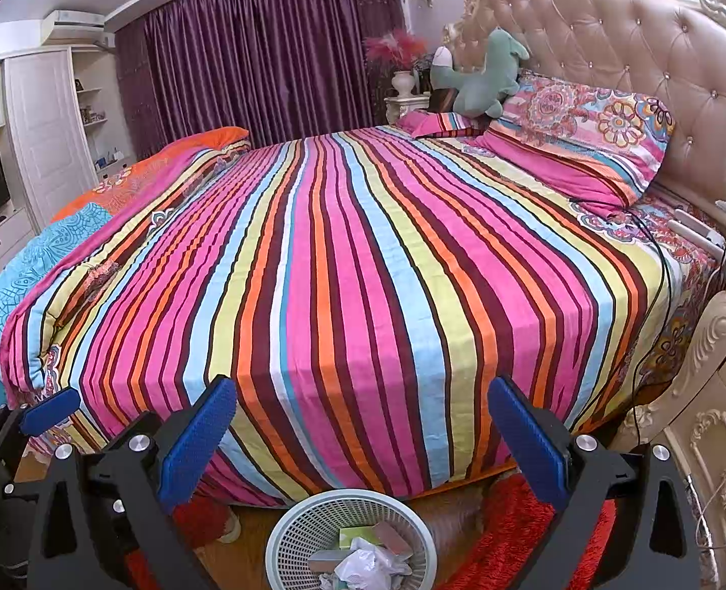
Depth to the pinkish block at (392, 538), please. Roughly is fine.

16 inches

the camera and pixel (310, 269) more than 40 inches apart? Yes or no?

no

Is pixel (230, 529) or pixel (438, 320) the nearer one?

pixel (438, 320)

